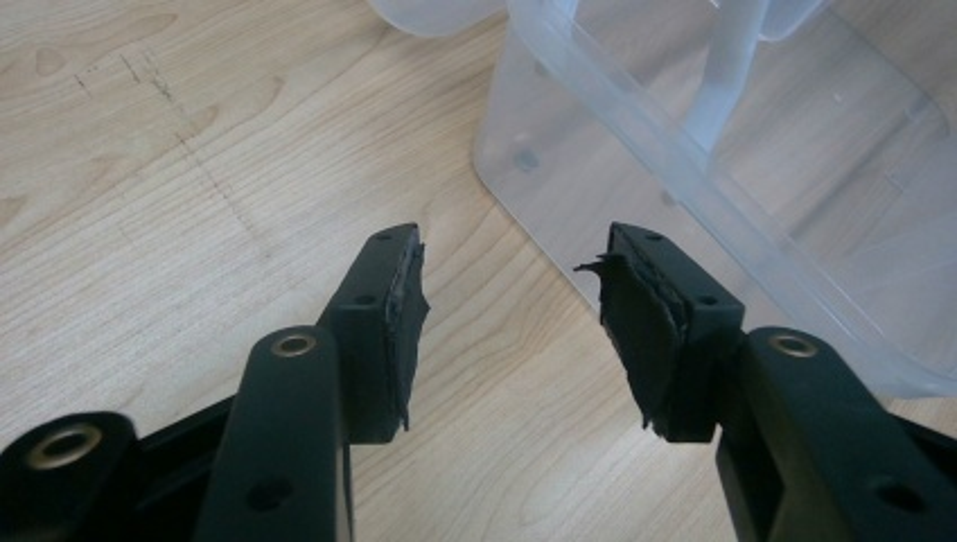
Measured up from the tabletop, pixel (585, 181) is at 57 millimetres.
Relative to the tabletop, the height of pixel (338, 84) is 0 millimetres.
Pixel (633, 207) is 67 millimetres above the tabletop.
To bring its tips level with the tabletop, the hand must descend 109 millimetres.
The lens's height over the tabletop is 205 millimetres.
